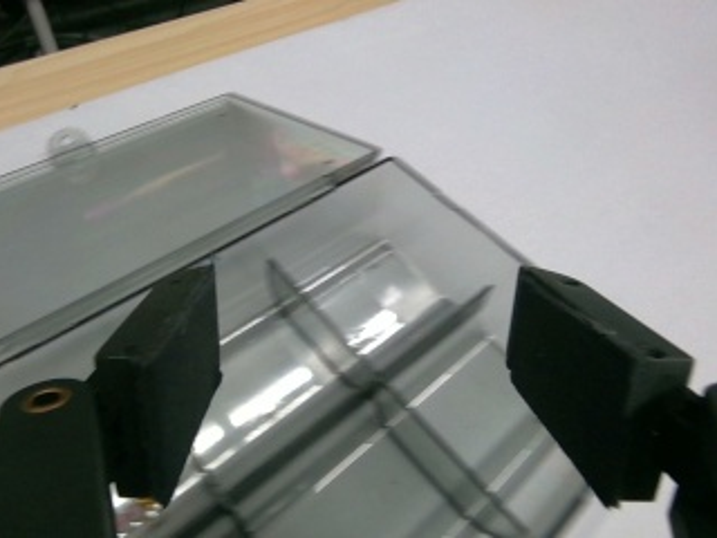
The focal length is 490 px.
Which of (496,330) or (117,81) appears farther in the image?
(117,81)

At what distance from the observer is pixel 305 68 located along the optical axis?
12.18 inches

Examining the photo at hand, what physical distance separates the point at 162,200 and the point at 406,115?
152 mm

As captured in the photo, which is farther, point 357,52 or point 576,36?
point 576,36

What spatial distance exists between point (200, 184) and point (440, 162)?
0.423ft

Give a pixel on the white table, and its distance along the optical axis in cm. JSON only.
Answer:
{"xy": [612, 135], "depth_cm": 31.2}

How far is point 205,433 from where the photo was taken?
6.45 inches

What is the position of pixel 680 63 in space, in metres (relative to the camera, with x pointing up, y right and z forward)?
(0.154, 0.240, 0.381)

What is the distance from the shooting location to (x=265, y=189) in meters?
0.234

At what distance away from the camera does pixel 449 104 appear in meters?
0.307

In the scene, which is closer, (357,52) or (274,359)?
(274,359)

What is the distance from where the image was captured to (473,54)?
0.348m

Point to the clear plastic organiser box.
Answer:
[375, 370]

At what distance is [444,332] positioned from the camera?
19.8 centimetres

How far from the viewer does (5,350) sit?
0.415 ft

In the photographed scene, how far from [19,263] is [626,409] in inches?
8.52

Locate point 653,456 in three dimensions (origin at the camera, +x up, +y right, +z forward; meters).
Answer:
(-0.027, 0.042, 0.073)

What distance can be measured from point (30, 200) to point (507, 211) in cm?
23.1

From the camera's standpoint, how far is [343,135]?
0.270 m
